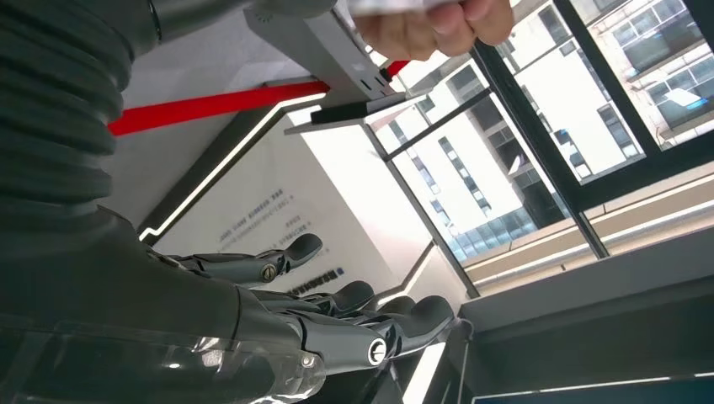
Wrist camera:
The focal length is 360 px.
The surface at <594, 191> — depth in centimeters? No need to be exact. Reply in plain English. Answer: 218 centimetres or so.
